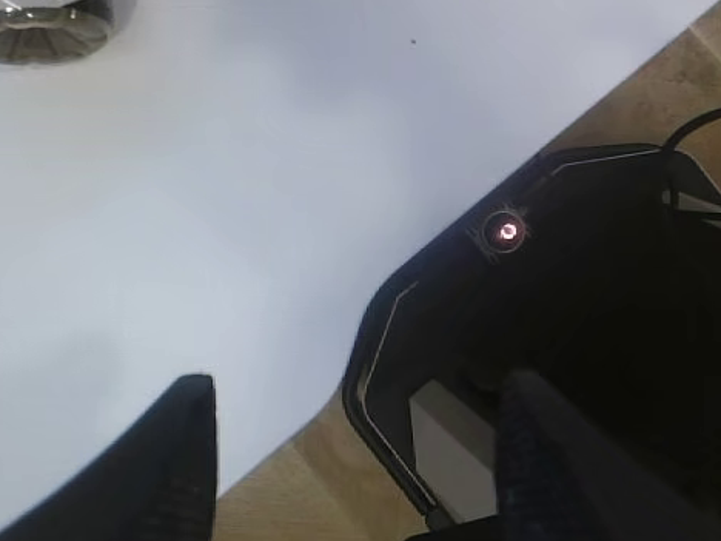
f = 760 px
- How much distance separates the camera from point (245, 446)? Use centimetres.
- 32 centimetres
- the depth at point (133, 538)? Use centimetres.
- 8 centimetres
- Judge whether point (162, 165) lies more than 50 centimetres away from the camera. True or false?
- False
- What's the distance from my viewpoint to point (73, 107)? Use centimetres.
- 31 centimetres
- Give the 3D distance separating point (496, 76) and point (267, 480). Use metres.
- 0.89 metres
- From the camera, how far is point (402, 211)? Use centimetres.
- 32 centimetres
